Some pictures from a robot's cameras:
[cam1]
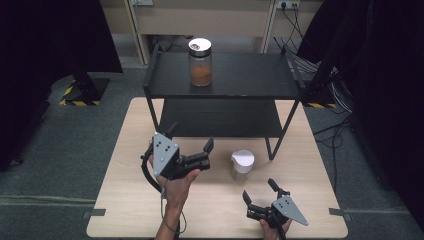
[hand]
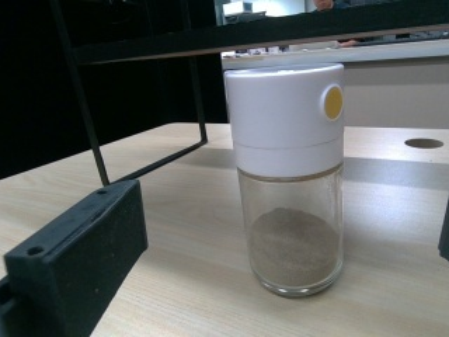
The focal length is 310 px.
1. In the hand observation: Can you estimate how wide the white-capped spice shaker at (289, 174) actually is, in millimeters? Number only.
72
